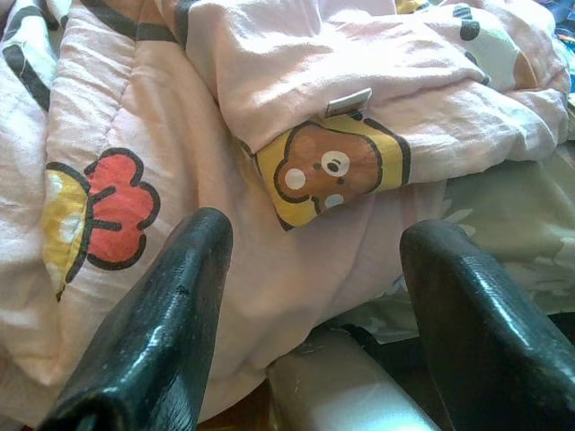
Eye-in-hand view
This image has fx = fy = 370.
Input: how far is the point at (537, 143) from the point at (189, 159) in real life
Roughly is fine. Write numbers in words.
Output: Twenty centimetres
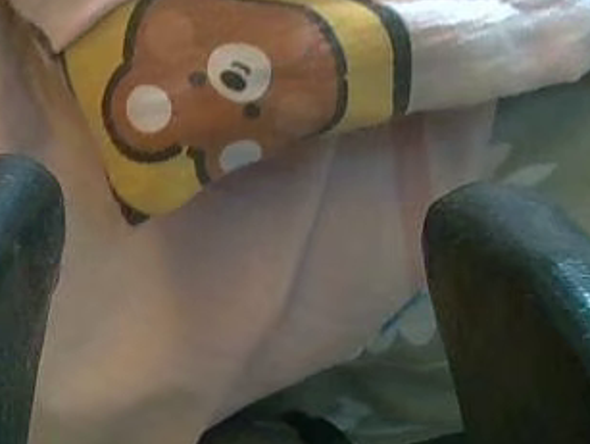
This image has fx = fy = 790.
Input: how far is the point at (348, 118) from the point at (502, 0) in real life
Roughly is fine. Write numbers in words.
Output: Four centimetres
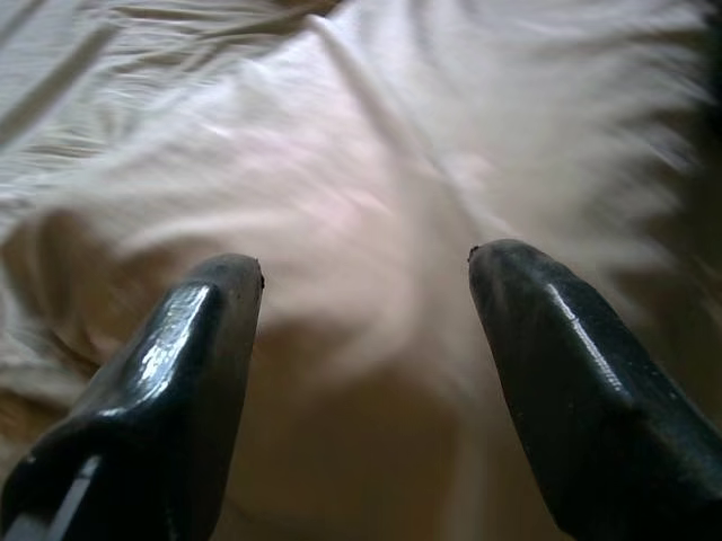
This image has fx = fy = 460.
Input: how far is the point at (476, 210) from the point at (489, 185) in real life
Roughly is fine. Write numbers in words.
Output: Two centimetres
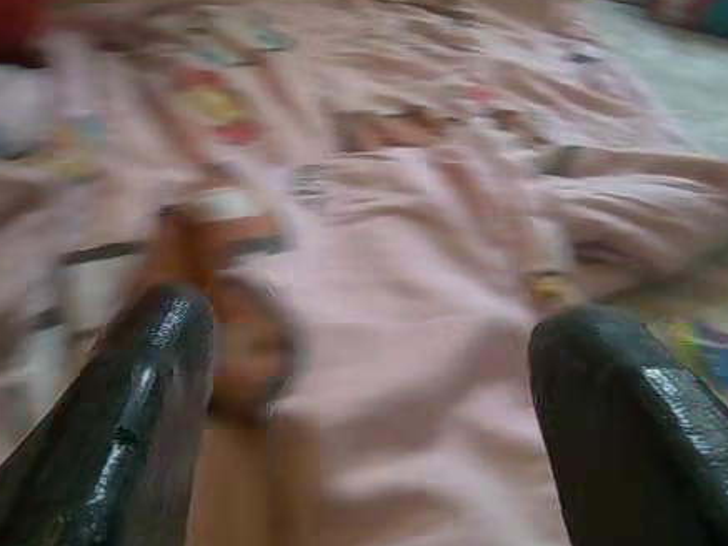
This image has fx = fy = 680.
Input: how far is the point at (142, 458) from the point at (645, 461) in real life
Roughly is fine. Write numbers in words.
Output: Five centimetres
